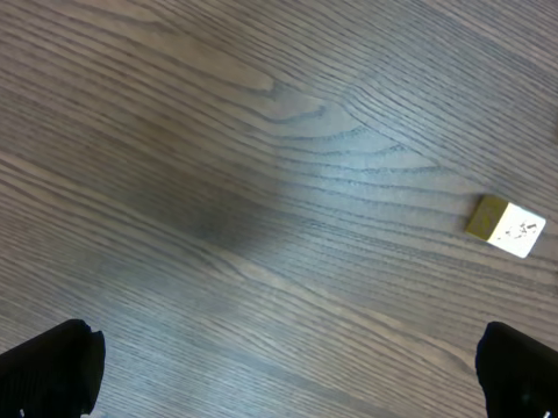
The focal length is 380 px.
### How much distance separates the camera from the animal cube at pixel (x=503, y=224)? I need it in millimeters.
251 mm, roughly.

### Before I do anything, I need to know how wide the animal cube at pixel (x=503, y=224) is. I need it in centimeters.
Maybe 2.9 cm.

